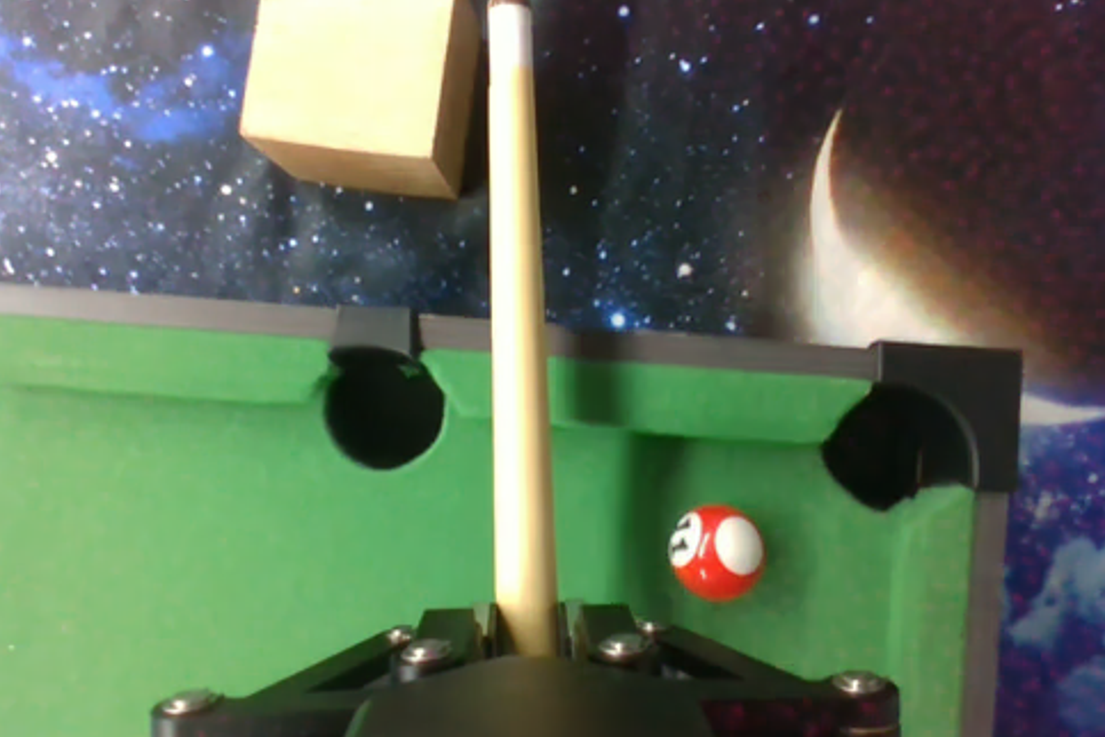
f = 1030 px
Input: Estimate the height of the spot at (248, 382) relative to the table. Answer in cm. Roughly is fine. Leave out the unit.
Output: 7
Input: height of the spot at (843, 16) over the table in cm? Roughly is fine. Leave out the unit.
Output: 0
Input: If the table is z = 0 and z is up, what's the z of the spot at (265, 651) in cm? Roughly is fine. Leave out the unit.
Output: 5
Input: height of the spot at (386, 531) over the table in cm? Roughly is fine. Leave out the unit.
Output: 5
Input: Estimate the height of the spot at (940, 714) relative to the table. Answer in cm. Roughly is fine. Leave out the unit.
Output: 7
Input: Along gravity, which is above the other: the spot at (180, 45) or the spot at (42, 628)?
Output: spot at (42, 628)
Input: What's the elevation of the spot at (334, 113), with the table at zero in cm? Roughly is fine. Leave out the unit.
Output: 6
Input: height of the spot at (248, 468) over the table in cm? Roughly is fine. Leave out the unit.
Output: 5
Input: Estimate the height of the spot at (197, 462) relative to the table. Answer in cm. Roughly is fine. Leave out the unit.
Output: 5
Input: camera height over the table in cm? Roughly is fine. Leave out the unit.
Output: 35
